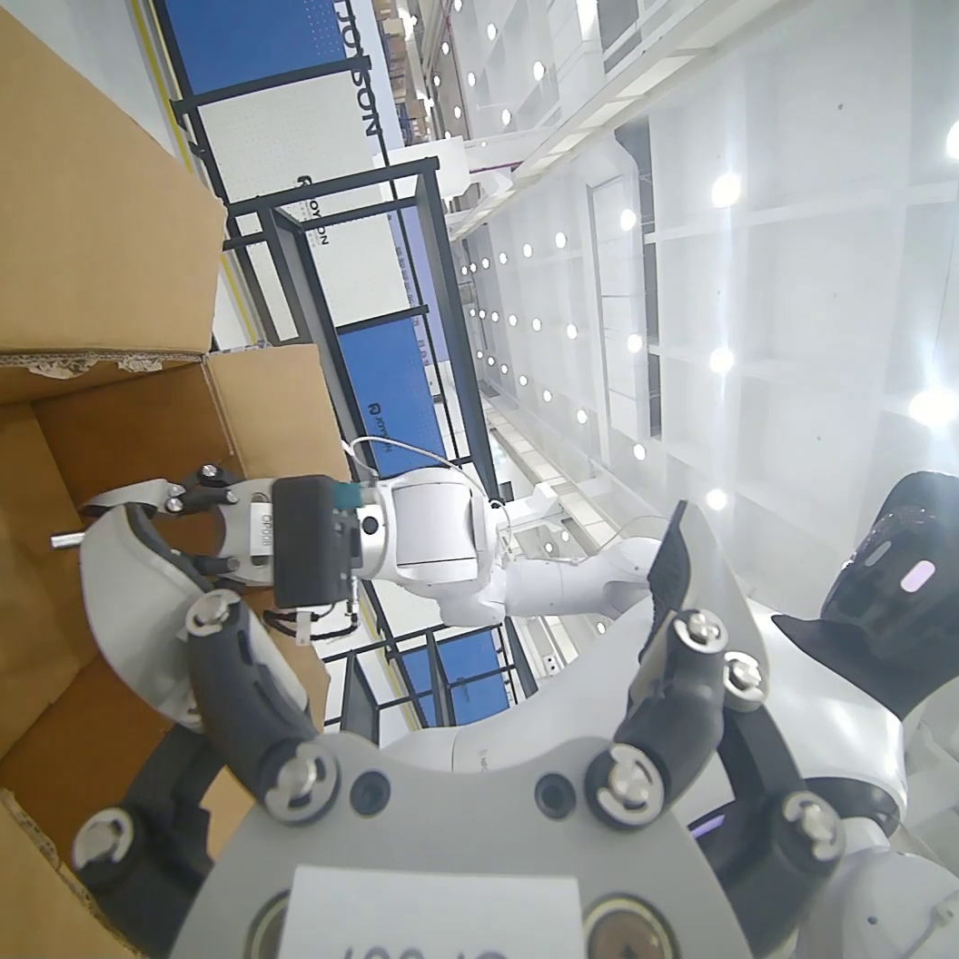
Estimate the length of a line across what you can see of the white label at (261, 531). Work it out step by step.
True size ~ 3.4 cm
Opposite edges: (261, 503), (261, 555)
Size in the image = 555 - 503 = 52 px
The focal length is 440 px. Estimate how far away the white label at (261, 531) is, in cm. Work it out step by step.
Depth = focal length * true size / size in the image = 440 * 3.4 / 52 = 28.8 cm
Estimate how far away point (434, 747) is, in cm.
55.1
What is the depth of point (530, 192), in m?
7.425
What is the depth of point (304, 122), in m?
2.341
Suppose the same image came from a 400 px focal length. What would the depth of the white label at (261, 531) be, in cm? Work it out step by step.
Depth = focal length * true size / size in the image = 400 * 3.4 / 52 = 26.2 cm
